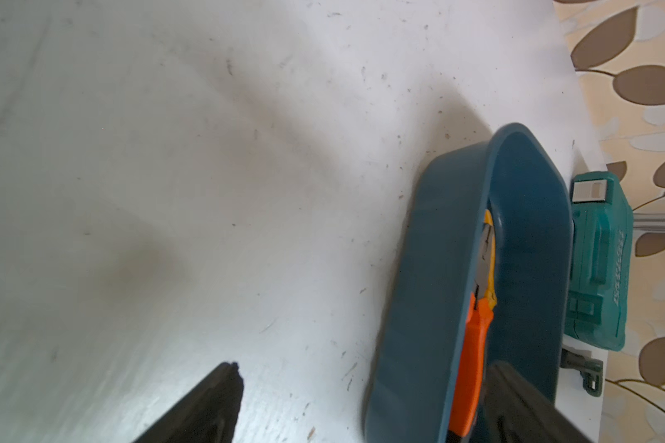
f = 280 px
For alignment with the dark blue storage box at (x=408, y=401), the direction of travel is right.
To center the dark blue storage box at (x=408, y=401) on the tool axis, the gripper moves 0.02 m to the right and 0.06 m down.
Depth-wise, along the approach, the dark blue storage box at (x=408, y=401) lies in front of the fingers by 0.03 m.
